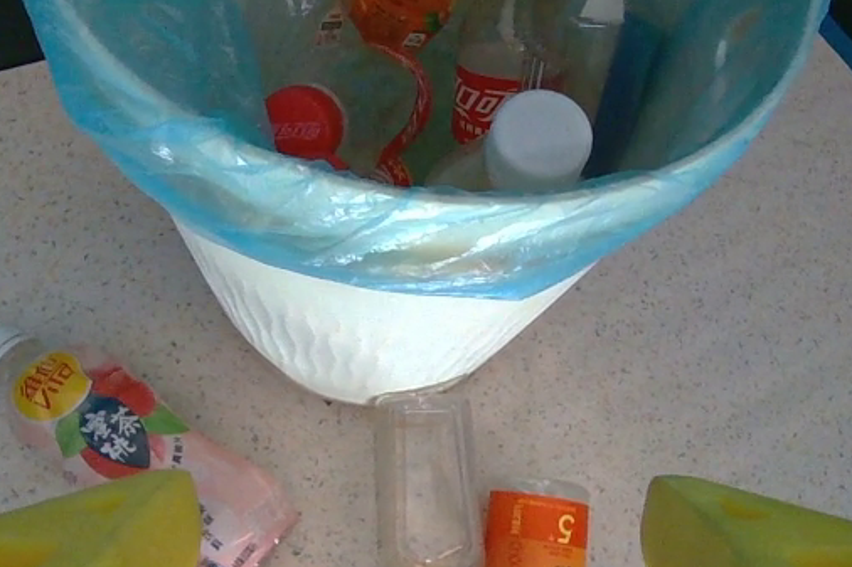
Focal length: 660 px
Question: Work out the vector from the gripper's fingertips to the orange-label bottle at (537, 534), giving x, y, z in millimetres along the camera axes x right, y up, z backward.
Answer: [69, -111, -264]

